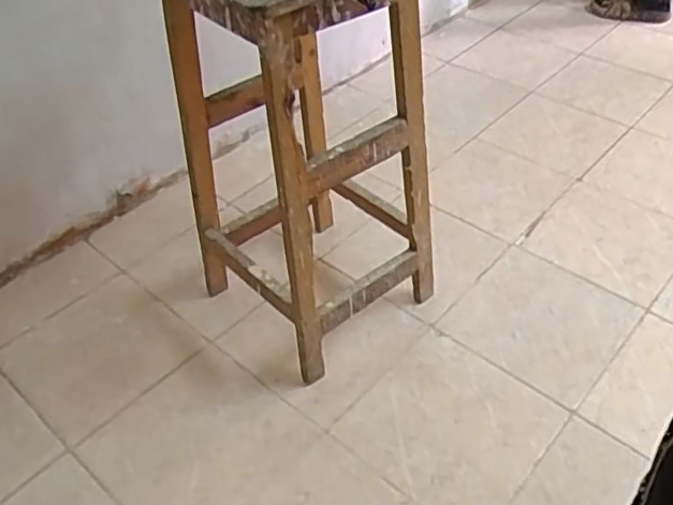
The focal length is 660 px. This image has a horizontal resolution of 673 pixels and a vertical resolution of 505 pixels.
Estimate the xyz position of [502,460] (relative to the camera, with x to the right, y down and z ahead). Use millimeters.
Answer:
(271, 337, 1084)

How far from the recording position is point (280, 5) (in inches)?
29.82

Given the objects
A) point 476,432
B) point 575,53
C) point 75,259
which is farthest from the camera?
point 575,53

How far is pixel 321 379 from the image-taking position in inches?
47.01

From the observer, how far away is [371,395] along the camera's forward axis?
1.179 meters

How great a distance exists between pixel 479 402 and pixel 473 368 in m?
0.074

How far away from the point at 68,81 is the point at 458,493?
1004mm

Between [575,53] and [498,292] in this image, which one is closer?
[498,292]

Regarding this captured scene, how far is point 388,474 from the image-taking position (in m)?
1.069

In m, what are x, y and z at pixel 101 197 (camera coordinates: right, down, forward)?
(-0.523, -0.124, 1.481)

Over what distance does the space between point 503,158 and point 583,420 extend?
768 millimetres

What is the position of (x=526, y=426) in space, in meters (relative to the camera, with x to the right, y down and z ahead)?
(0.321, 0.292, 1.124)

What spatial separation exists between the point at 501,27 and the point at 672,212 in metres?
1.044

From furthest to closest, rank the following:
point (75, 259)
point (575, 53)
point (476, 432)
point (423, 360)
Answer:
point (575, 53) → point (75, 259) → point (423, 360) → point (476, 432)

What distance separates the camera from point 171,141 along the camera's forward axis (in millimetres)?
1504

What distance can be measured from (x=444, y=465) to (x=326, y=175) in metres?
0.508

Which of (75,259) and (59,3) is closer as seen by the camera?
(59,3)

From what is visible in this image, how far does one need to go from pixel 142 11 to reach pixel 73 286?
0.573 metres

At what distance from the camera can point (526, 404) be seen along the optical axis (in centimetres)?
115.2

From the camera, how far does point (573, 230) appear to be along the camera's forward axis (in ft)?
4.819

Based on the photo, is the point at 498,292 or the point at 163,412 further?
the point at 498,292

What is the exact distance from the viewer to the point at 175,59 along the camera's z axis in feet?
3.329

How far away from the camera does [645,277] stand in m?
1.363
